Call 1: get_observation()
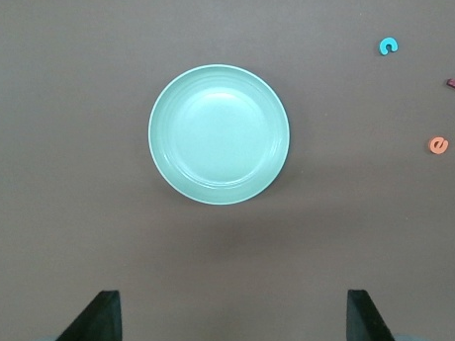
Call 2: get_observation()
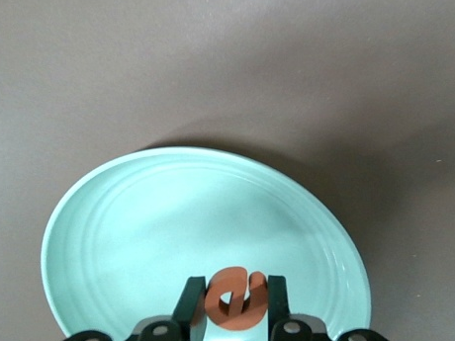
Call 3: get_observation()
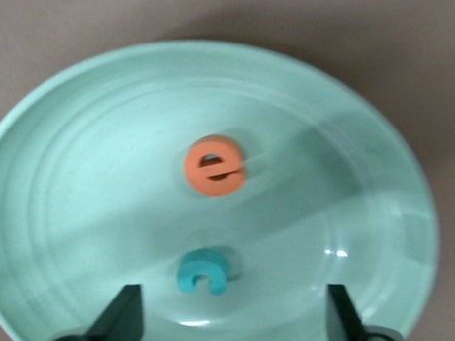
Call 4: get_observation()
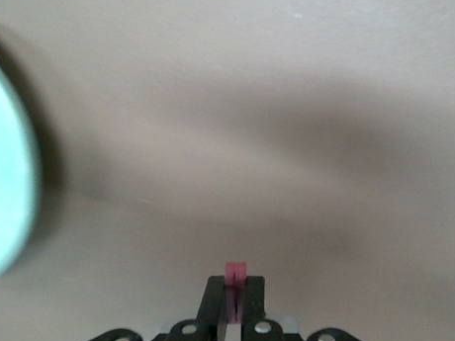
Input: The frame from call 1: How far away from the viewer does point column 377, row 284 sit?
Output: 0.592m.
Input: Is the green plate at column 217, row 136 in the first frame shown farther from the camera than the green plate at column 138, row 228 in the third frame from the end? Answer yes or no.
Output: Yes.
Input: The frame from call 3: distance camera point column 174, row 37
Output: 0.151m.
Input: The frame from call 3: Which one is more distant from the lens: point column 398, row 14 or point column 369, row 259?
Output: Point column 369, row 259.
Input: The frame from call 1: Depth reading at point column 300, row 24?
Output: 0.521m.
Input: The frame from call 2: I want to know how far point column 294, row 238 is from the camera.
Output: 0.222m.
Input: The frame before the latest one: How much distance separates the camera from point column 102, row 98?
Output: 0.149m.
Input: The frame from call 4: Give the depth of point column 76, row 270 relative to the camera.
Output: 0.283m.
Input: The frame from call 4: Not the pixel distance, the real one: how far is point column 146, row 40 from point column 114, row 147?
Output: 0.069m.
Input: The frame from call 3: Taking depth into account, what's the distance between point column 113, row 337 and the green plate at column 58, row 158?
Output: 0.077m.
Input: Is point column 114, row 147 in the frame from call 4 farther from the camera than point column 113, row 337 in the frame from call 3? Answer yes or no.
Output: Yes.
